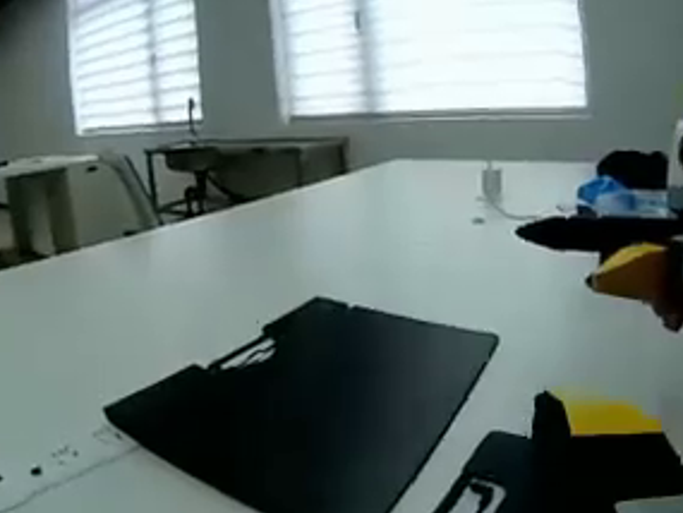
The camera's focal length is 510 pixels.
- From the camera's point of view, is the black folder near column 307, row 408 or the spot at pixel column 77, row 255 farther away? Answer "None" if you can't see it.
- The spot at pixel column 77, row 255
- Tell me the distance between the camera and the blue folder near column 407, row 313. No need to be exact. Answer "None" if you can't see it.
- None
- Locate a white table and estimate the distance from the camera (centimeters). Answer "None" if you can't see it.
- column 212, row 276, 77 cm
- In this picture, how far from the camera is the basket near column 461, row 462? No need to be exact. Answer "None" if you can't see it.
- None
